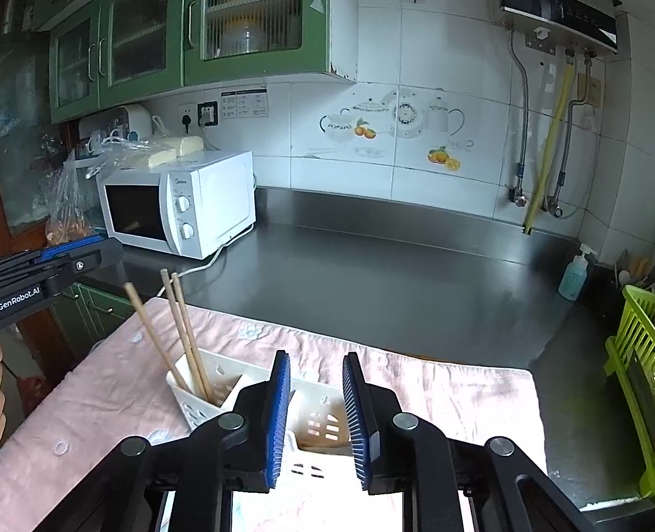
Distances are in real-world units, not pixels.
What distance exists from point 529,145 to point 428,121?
311 millimetres

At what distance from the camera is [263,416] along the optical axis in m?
0.082

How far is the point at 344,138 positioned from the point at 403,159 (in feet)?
0.615

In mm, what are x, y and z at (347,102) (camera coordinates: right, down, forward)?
(64, -488, 871)

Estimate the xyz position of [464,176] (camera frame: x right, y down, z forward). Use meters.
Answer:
(0.409, -0.271, 0.876)

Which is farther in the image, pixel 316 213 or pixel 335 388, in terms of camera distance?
pixel 316 213

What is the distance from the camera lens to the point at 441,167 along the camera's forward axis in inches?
34.88

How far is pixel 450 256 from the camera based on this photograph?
0.928 metres

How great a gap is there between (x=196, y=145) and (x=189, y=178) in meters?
0.332

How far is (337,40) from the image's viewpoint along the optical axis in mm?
585

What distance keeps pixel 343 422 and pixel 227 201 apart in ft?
2.400

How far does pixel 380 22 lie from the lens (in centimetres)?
72.2

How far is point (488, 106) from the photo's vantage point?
757mm

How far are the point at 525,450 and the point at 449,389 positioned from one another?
0.541 feet

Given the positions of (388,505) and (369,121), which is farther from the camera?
(369,121)

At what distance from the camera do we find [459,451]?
70mm

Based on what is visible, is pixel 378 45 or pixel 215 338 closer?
pixel 215 338

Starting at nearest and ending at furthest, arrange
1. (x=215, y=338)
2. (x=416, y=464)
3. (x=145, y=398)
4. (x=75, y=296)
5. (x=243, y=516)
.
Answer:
(x=416, y=464) < (x=243, y=516) < (x=145, y=398) < (x=215, y=338) < (x=75, y=296)

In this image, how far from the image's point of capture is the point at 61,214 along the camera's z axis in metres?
0.880

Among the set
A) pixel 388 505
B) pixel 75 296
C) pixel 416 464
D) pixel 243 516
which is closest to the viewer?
pixel 416 464

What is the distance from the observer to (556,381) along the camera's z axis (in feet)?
1.563

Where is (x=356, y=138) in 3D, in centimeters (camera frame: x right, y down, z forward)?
(9.0, -38.4, 91.9)

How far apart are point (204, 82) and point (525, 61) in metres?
0.864
